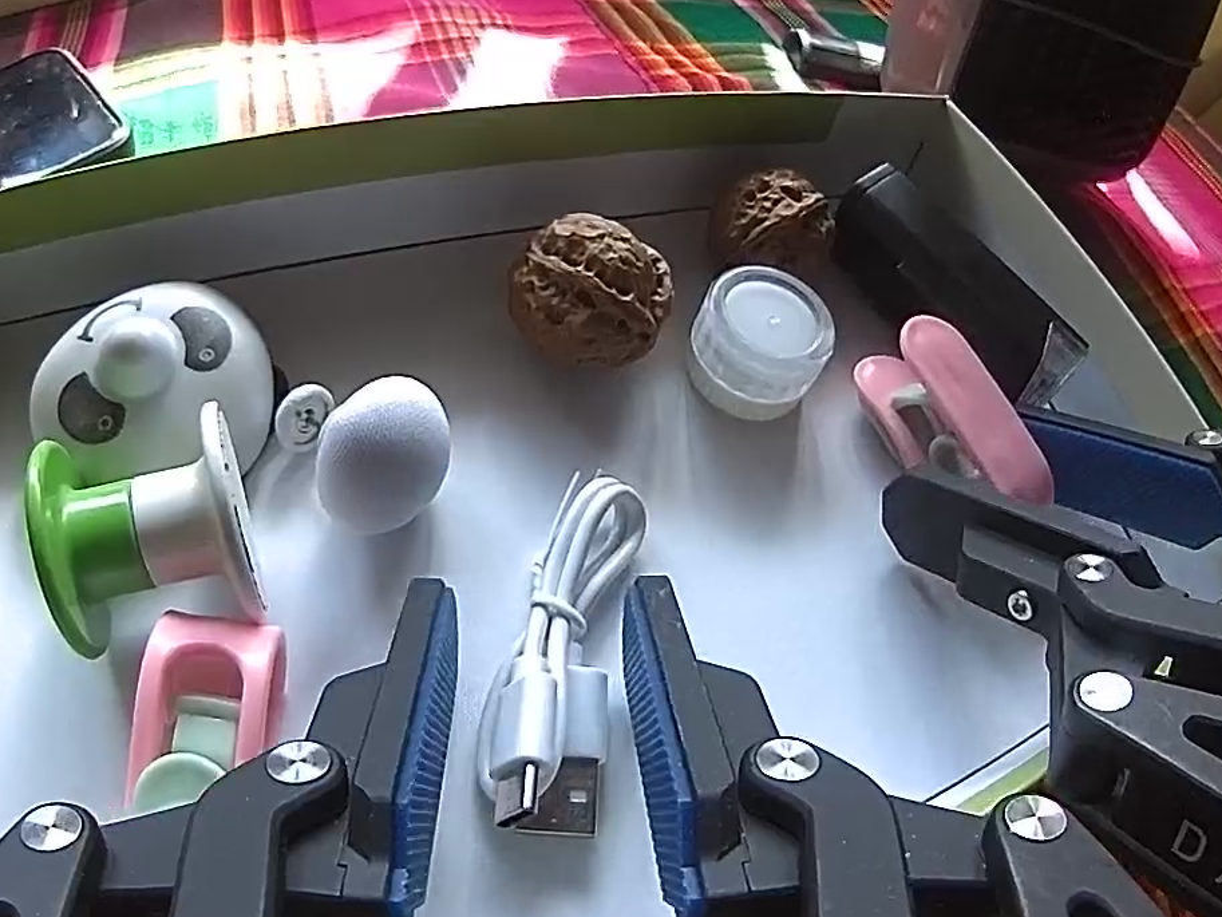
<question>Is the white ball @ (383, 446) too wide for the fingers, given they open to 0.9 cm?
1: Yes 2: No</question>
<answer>1</answer>
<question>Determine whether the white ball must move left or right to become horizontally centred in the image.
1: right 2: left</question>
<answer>1</answer>
